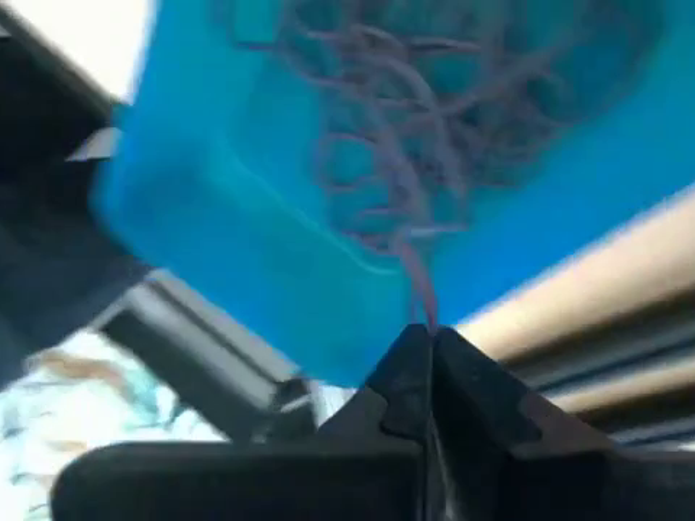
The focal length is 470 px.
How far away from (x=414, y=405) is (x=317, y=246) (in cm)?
17.7

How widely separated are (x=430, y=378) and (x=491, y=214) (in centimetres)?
12.3

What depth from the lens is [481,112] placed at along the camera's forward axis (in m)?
0.168

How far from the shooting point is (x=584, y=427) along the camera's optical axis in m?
0.062

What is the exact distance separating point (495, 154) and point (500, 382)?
0.122 metres

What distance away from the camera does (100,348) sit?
1948 mm

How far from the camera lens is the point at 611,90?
14.5 cm

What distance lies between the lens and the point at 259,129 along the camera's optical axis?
0.709 feet

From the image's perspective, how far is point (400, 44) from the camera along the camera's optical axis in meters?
0.165

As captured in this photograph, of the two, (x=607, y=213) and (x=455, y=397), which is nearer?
(x=455, y=397)

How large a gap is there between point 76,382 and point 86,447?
0.244 meters

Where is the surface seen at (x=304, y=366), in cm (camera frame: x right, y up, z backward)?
(-1.8, -4.6, -20.6)

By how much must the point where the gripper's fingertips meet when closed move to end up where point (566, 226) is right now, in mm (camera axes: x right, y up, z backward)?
(40, 29, -17)

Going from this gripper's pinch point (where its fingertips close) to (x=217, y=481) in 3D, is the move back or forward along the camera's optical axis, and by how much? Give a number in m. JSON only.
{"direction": "back", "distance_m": 0.072}

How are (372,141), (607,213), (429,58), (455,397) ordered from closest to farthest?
1. (455,397)
2. (607,213)
3. (429,58)
4. (372,141)

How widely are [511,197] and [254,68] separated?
0.384ft

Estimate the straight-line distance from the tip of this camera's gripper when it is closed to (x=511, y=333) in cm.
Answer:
14.2

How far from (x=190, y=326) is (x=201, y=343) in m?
0.093

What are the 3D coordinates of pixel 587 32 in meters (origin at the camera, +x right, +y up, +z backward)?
(0.074, 0.071, -0.139)

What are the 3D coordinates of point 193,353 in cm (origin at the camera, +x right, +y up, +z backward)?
(-67.4, -41.2, -213.2)

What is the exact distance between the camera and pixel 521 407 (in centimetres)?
6.6

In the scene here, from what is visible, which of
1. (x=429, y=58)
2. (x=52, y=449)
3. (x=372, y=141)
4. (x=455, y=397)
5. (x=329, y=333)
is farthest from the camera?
(x=52, y=449)

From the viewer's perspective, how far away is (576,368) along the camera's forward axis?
20.8cm

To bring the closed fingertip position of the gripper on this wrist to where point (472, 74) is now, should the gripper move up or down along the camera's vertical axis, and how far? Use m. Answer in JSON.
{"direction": "up", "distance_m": 0.084}

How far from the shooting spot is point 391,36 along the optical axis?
165 mm

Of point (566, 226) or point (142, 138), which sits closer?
point (566, 226)
